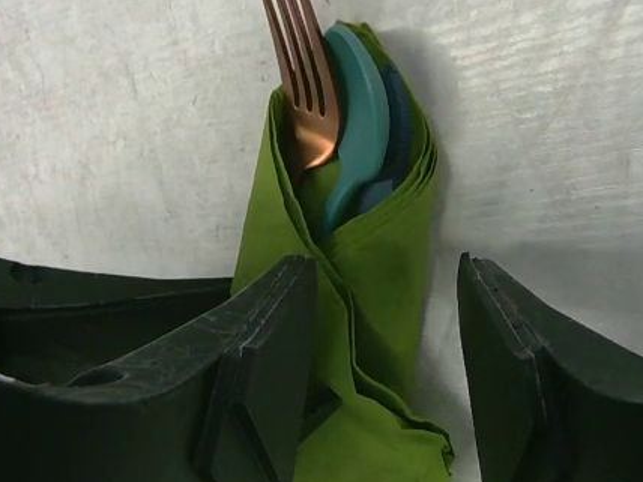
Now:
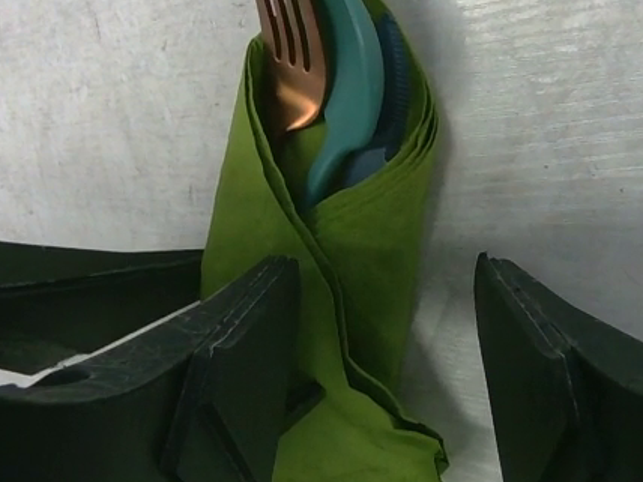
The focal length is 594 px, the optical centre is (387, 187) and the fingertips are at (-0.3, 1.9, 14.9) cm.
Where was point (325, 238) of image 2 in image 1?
[340, 261]
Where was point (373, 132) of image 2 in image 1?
[381, 166]
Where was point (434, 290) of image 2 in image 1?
[439, 306]
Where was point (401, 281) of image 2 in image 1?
[410, 299]
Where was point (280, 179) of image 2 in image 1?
[298, 210]
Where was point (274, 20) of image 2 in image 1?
[293, 74]
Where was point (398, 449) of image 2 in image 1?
[409, 448]
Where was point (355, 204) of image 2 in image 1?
[367, 229]
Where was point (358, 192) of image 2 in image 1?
[369, 218]
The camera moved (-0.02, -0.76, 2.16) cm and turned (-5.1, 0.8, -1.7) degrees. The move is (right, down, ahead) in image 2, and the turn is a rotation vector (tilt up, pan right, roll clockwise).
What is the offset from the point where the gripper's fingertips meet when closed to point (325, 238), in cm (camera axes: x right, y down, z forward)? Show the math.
Same point in image 1: (340, 261)
Lens distortion: small
With the camera's turn undone = (340, 261) rotated by (5.1, -0.8, 1.7) degrees = (331, 206)
Parallax in y = 206 - 238 = -32 px
Pixels from centre = 206 - 187 = 19 px
Depth = (focal length * move down - pixels from centre * move ahead) / parallax = (594 * (-0.76) - 19 * 2.16) / (-32) = (-451.44 - 41.04) / (-32) = -492.48 / (-32) = 15.4 cm
Right of the camera = (x - centre x) * depth / focal length = (325 - 387) * 15.4 / 594 = -1.6 cm
Down from the camera = (y - centre y) * depth / focal length = (238 - 187) * 15.4 / 594 = 1.3 cm
Offset = (right, down, depth) - fingertips = (-1.6, 1.3, 15.4) - (-0.3, 1.9, 14.9) = (-1.3, -0.6, 0.5) cm
Would closing now pinch that exact spot? maybe
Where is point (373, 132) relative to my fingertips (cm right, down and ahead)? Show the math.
Same point in image 1: (381, 166)
Lens distortion: small
With the camera's turn undone = (381, 166) rotated by (5.1, -0.8, 1.7) degrees = (374, 112)
Parallax in y = 112 - 132 = -20 px
Pixels from centre = 112 - 187 = -75 px
Depth = (focal length * move down - pixels from centre * move ahead) / parallax = (594 * (-0.76) - (-75) * 2.16) / (-20) = (-451.44 - (-162)) / (-20) = -289.44 / (-20) = 14.5 cm
Right of the camera = (x - centre x) * depth / focal length = (373 - 387) * 14.5 / 594 = -0.3 cm
Down from the camera = (y - centre y) * depth / focal length = (132 - 187) * 14.5 / 594 = -1.3 cm
Offset = (right, down, depth) - fingertips = (-0.3, -1.3, 14.5) - (-0.3, 1.9, 14.9) = (0.0, -3.2, -0.4) cm
Would closing now pinch that exact spot? no
